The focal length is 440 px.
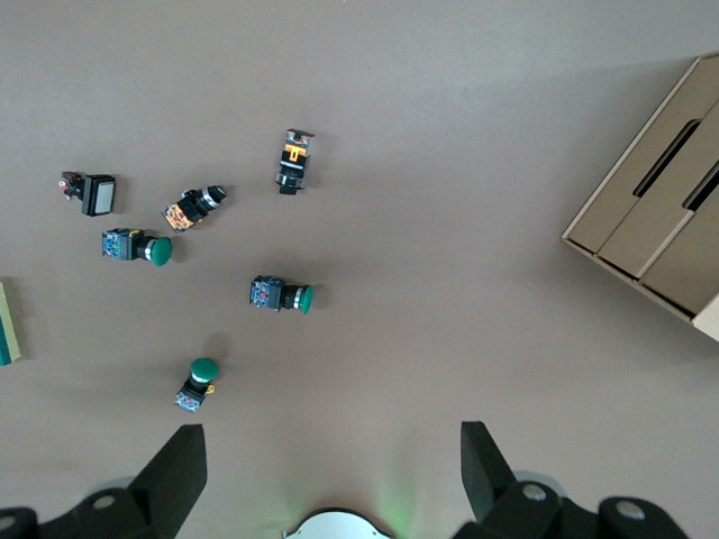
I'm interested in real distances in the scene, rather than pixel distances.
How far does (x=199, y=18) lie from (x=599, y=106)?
472mm

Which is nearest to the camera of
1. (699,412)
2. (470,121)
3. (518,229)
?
(470,121)

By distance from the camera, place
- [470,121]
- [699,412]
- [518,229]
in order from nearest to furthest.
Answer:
[470,121]
[518,229]
[699,412]

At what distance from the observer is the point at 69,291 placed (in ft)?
2.004

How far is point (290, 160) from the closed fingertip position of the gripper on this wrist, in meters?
0.398

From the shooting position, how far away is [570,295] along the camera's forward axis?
57.7 centimetres

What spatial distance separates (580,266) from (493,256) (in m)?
0.114

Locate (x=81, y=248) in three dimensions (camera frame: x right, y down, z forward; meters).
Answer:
(-0.384, -0.031, 0.589)

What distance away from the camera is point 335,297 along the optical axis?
59.4 centimetres

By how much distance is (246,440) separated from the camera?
679mm

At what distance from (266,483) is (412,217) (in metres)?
0.493

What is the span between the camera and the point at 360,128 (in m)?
0.523

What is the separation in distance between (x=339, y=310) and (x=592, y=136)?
382 mm

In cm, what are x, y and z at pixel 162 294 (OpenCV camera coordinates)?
(-28.0, 3.3, 60.6)

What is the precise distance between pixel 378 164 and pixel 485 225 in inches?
6.17

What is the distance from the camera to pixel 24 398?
26.54 inches

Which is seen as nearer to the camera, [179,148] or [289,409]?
[179,148]

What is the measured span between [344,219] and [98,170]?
12.70 inches

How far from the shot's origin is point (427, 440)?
0.662 metres

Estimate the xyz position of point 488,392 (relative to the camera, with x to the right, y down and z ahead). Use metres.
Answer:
(0.183, 0.176, 0.630)

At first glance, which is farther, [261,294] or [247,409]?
[247,409]

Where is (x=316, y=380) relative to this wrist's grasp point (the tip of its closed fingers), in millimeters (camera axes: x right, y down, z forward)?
(-57, 100, 474)

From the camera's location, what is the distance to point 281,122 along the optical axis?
525 mm

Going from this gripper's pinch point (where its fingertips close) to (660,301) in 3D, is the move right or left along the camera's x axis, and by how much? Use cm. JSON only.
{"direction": "right", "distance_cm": 26.0}

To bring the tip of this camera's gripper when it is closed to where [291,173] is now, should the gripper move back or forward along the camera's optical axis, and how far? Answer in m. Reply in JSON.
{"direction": "forward", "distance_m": 0.351}

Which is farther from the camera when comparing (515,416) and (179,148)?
(515,416)

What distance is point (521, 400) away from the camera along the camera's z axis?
0.631m
